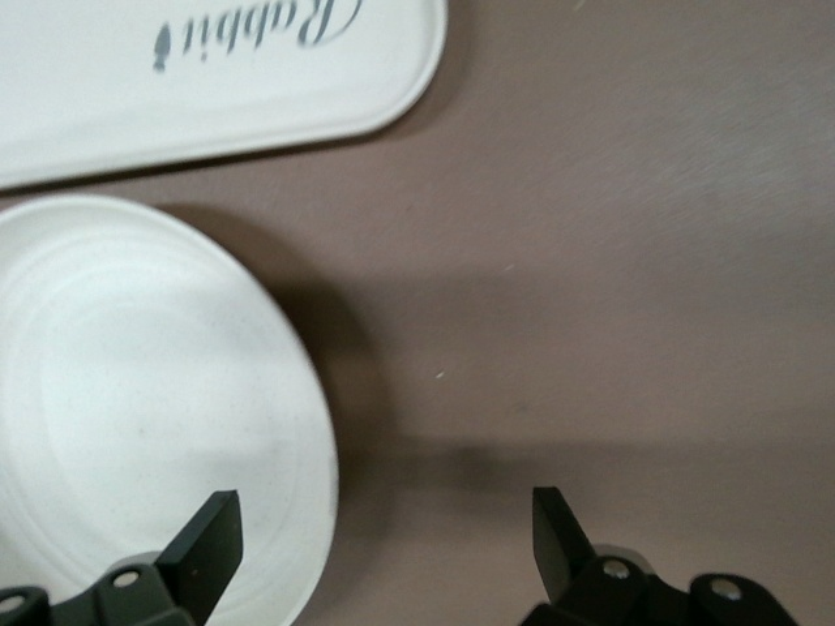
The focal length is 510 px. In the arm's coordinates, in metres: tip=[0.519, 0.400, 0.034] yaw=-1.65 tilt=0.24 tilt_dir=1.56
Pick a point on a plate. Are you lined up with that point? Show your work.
Plate: at (161, 387)
Going straight down, the gripper lands at: (413, 455)
Error right in the picture ≈ -0.109 m
Error up in the picture ≈ 0.022 m
Picture right, in the arm's axes = (cos(yaw), sin(yaw)) = (cos(-1.65), sin(-1.65)) = (-0.079, -0.997)
Picture up, in the arm's axes = (-sin(yaw), cos(yaw)) = (0.997, -0.079)
Move = error right × picture right + error up × picture up = -0.109 × (-0.079, -0.997) + 0.022 × (0.997, -0.079) = (0.031, 0.107) m
New position = tip + move = (0.519, 0.400) + (0.031, 0.107) = (0.550, 0.507) m
Length of the move = √(0.031² + 0.107²) = 0.111 m
Lined up (within 0.02 m)? 0.111 ≥ 0.02, so no
